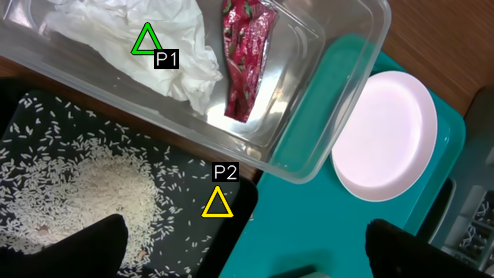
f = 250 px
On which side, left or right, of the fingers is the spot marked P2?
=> left
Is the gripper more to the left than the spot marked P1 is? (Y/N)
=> N
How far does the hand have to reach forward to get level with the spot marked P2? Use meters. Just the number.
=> 0.180
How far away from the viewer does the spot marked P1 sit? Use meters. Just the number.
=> 0.234
